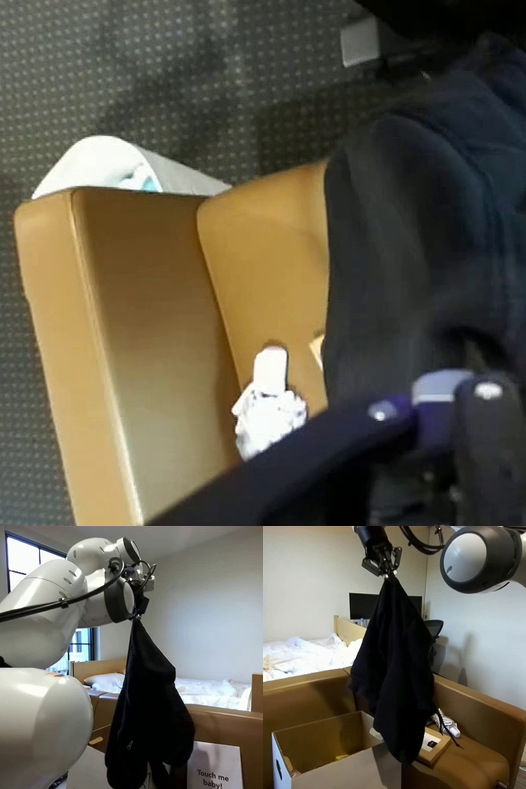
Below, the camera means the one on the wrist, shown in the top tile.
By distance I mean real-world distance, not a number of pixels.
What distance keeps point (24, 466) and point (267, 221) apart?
117.2 cm

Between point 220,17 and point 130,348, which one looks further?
point 220,17

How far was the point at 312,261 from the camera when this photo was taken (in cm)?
105.4

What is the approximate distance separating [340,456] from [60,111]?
1858mm

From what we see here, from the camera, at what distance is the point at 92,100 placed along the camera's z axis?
1.82 metres

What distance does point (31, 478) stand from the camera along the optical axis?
1934 mm

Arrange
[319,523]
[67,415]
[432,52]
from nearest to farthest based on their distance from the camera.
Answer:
[319,523]
[67,415]
[432,52]

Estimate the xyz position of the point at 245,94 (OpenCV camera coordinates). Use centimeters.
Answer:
(-3.3, -35.3, 163.1)

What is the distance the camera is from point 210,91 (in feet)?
5.49

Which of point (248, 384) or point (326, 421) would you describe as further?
point (248, 384)

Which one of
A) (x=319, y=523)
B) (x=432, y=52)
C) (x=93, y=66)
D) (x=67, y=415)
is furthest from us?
(x=93, y=66)

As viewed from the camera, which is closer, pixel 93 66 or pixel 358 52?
pixel 358 52

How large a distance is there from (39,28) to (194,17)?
424mm

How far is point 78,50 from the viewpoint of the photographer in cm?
183.7

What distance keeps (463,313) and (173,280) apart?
3.099ft

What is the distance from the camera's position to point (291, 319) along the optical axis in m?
1.08

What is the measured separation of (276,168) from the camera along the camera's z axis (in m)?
1.60

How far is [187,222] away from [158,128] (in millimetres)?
643

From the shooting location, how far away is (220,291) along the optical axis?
1.16 m

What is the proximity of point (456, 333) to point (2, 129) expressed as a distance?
194.4 centimetres

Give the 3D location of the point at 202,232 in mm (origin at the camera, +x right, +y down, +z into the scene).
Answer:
(-88, -46, 1167)

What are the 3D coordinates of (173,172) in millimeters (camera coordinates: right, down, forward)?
(-156, -161, 1398)

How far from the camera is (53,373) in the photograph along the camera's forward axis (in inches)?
38.57
